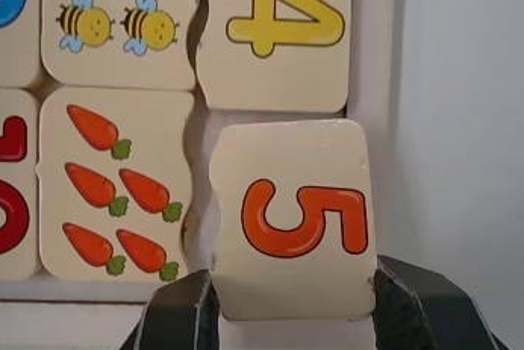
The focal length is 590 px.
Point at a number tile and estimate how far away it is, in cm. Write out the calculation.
Pixel: (274, 47)
Endpoints: (210, 7), (351, 12)
Size in pixels = sqrt((351 - 210)**2 + (12 - 7)**2) = 141 px
True size ~ 2.5 cm
Distance from the camera = focal length * true size / size in pixels = 590 * 2.5 / 141 = 10.5 cm
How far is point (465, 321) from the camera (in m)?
0.074
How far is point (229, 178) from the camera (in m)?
0.101
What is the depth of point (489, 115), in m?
0.111
